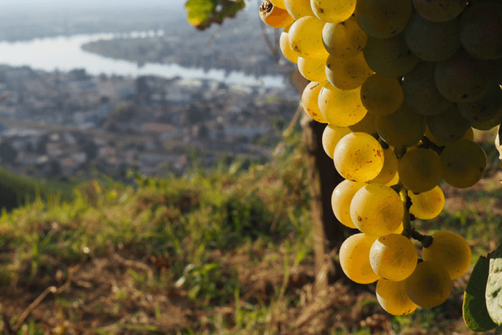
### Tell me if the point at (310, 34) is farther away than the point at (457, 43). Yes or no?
yes

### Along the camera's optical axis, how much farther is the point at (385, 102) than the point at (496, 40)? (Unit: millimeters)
approx. 30 mm

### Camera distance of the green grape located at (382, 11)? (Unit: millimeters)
approx. 163 mm

